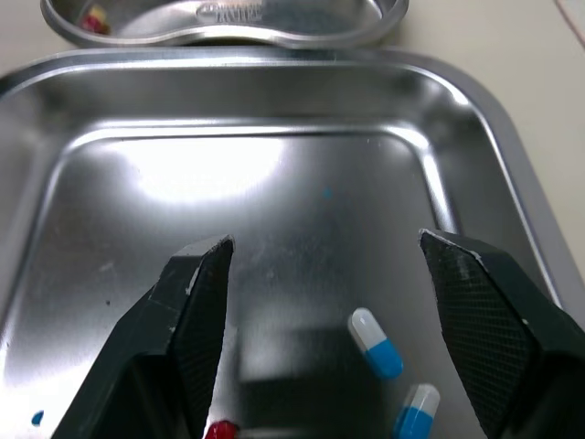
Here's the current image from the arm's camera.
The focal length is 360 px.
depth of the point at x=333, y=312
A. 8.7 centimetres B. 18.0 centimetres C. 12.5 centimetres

C

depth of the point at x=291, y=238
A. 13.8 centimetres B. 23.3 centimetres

A

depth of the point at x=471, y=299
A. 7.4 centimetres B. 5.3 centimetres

A

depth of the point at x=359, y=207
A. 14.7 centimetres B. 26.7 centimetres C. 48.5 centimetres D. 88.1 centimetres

A

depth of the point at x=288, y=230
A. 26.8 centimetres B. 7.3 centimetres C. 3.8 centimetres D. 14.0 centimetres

D

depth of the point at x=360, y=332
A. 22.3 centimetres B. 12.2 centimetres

B

